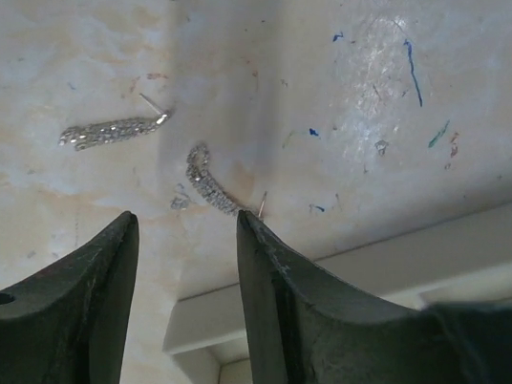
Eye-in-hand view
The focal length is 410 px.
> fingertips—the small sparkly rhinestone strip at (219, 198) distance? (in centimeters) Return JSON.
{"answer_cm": 3.0}
